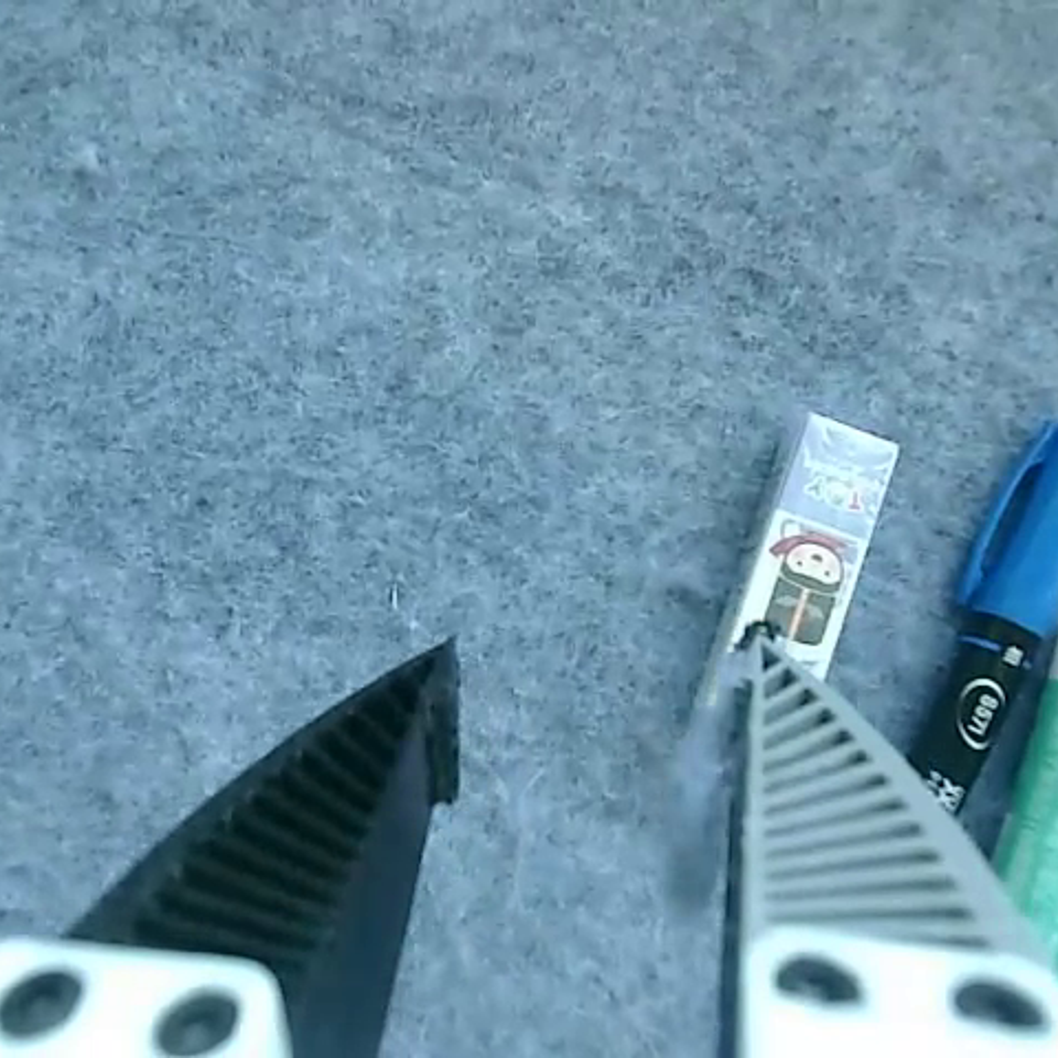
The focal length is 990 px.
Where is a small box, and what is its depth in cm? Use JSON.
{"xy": [832, 463], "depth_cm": 17.2}
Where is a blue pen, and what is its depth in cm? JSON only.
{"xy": [1028, 552], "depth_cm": 17.6}
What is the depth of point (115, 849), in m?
0.169
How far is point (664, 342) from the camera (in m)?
0.189
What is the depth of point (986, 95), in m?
0.201
